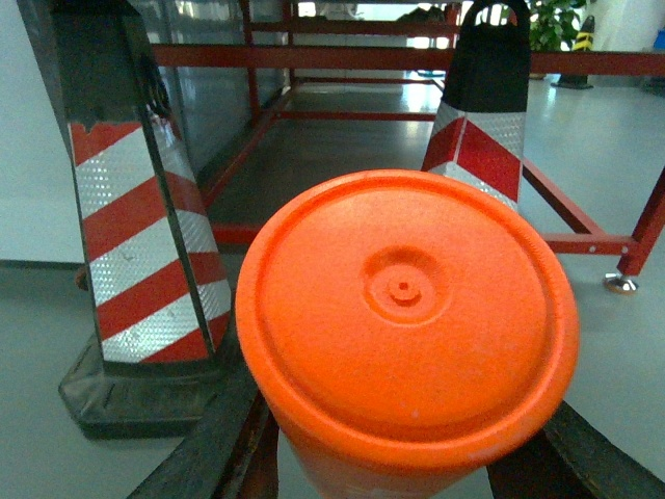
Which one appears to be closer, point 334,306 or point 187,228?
point 334,306

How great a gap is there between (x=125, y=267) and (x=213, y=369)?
240 millimetres

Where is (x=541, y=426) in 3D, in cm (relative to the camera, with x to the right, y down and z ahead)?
(3.1, 2.6, 6.5)

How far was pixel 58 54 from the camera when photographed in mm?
528

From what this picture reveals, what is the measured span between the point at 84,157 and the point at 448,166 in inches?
20.71

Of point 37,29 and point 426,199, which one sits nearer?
point 426,199

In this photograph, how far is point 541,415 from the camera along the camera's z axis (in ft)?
0.197

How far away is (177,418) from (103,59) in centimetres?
55.0

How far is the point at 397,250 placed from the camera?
64 millimetres

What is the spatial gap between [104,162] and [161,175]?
2.96 inches

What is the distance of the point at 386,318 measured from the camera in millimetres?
63

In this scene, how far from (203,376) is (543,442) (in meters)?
0.759

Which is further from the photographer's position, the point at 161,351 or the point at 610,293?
the point at 610,293

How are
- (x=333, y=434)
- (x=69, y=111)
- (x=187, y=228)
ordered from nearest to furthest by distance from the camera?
(x=333, y=434) → (x=69, y=111) → (x=187, y=228)

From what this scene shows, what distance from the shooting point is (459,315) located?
0.062 metres

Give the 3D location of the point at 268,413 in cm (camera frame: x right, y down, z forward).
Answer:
(-1.3, 2.8, 7.5)

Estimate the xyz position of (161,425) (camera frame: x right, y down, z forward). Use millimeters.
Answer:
(-303, 282, 703)

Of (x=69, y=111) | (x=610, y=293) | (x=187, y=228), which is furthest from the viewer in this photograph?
(x=610, y=293)

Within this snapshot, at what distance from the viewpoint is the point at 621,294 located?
1123 millimetres

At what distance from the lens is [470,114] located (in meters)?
0.616

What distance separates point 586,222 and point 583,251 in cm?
14.9

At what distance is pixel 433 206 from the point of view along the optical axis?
0.066 m

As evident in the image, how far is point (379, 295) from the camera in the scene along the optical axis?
6.3 cm
